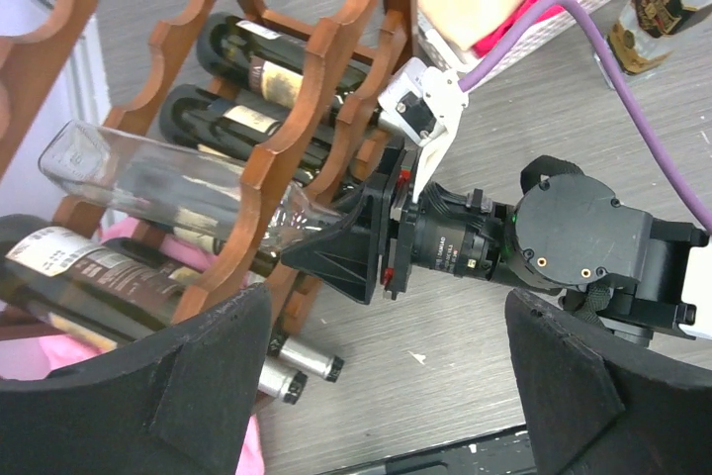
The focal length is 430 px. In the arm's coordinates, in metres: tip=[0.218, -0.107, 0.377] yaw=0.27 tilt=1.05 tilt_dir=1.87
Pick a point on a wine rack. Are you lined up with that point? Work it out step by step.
Wine rack: at (26, 56)
Going straight down, the gripper lands at: (410, 308)
Gap right in the picture ≈ -0.264 m
Gap up in the picture ≈ 0.172 m
Picture right, in the arm's axes = (cos(yaw), sin(yaw)) = (cos(0.27), sin(0.27)) = (0.964, 0.267)
Picture up, in the arm's axes = (-sin(yaw), cos(yaw)) = (-0.267, 0.964)
Move = gap right · picture right + gap up · picture up = -0.264 · (0.964, 0.267) + 0.172 · (-0.267, 0.964) = (-0.300, 0.095) m
New position = tip + move = (0.218, -0.107) + (-0.300, 0.095) = (-0.082, -0.012) m
Distance to move = √((-0.300)² + 0.095²) = 0.315 m
Lined up (within 0.02 m)? 0.315 ≥ 0.02, so no
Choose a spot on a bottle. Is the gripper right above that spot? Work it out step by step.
Bottle: at (247, 53)
Going straight down, the gripper lands at: (410, 308)
Gap right in the picture ≈ -0.178 m
Gap up in the picture ≈ 0.281 m
Picture right, in the arm's axes = (cos(yaw), sin(yaw)) = (cos(0.27), sin(0.27)) = (0.964, 0.267)
Picture up, in the arm's axes = (-sin(yaw), cos(yaw)) = (-0.267, 0.964)
Move = gap right · picture right + gap up · picture up = -0.178 · (0.964, 0.267) + 0.281 · (-0.267, 0.964) = (-0.247, 0.223) m
New position = tip + move = (0.218, -0.107) + (-0.247, 0.223) = (-0.029, 0.116) m
Distance to move = √((-0.247)² + 0.223²) = 0.333 m
Lined up (within 0.02 m)? 0.333 ≥ 0.02, so no
